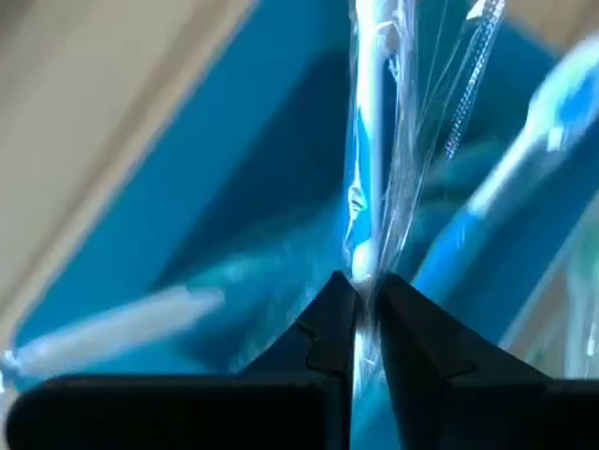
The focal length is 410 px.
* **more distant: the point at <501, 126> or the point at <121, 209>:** The point at <501, 126>
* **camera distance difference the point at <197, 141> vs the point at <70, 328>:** 21 mm
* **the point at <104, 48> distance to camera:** 195 mm
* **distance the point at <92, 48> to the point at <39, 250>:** 97 mm
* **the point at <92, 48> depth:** 195 mm
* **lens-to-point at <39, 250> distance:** 192 mm
